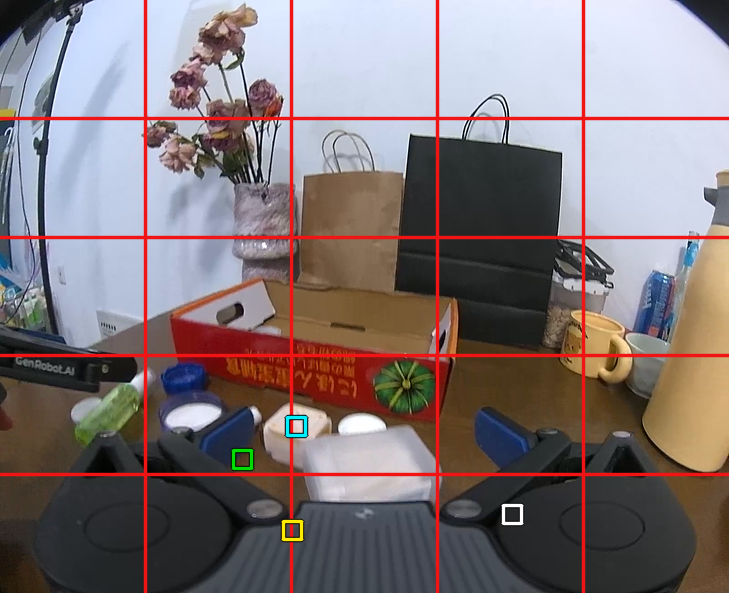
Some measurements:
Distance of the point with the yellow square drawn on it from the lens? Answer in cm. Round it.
5 centimeters
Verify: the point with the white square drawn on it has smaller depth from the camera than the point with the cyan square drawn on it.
Yes
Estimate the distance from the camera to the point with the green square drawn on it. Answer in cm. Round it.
25 centimeters
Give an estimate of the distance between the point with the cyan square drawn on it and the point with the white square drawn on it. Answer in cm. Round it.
22 centimeters
